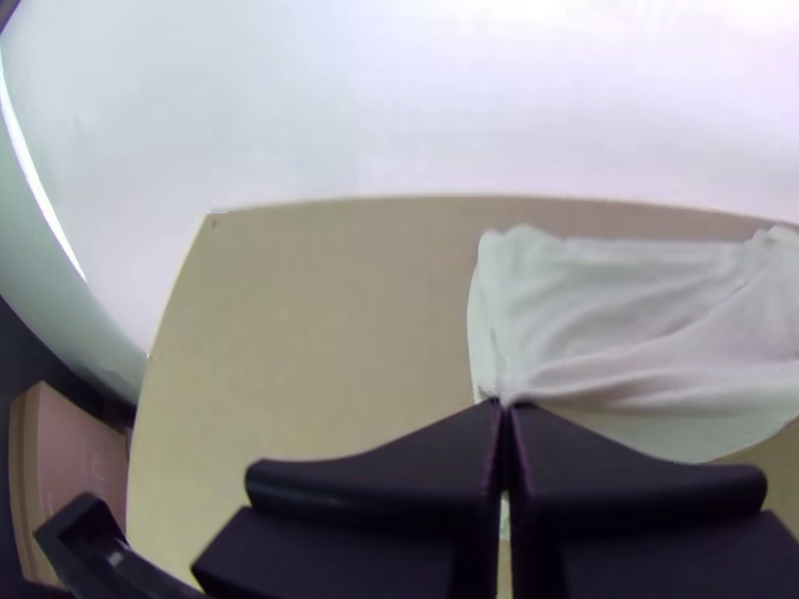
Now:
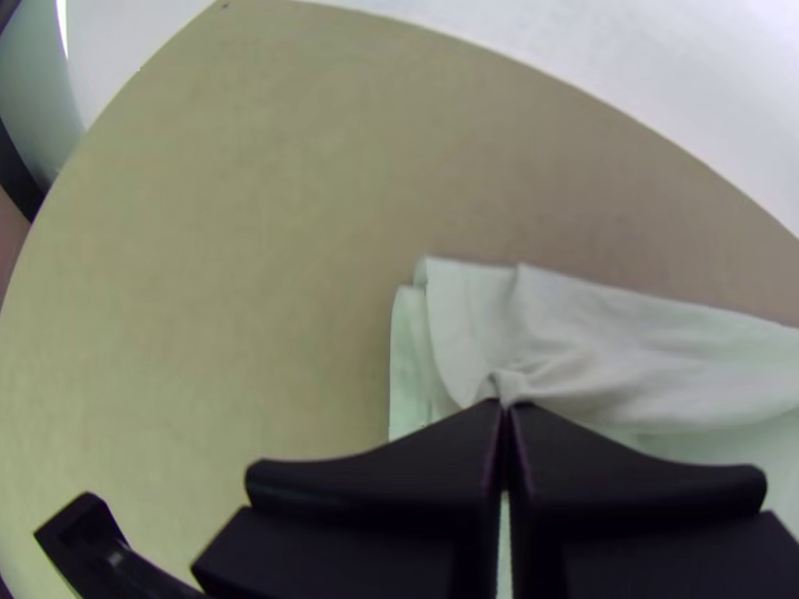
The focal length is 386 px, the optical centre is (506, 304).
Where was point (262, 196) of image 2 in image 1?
[308, 374]
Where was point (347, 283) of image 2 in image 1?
[382, 415]
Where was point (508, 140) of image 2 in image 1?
[460, 272]
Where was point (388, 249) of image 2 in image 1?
[401, 385]
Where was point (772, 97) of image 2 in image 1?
[668, 117]
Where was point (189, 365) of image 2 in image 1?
hidden
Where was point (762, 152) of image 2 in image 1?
[685, 165]
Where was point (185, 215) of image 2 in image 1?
[260, 399]
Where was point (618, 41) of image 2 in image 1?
[520, 142]
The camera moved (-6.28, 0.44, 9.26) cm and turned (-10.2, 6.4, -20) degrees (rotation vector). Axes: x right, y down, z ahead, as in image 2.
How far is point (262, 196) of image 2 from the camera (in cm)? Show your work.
Same point in image 1: (308, 374)
Lens distortion: too large to triangulate
Depth ≈ 17.9 cm
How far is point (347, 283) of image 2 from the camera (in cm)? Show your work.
Same point in image 1: (382, 415)
Lens distortion: too large to triangulate
Depth ≈ 18.6 cm
